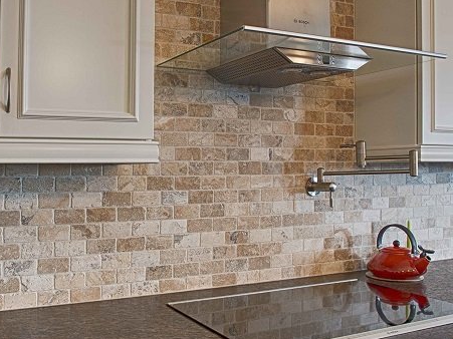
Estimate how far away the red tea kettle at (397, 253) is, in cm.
202.7
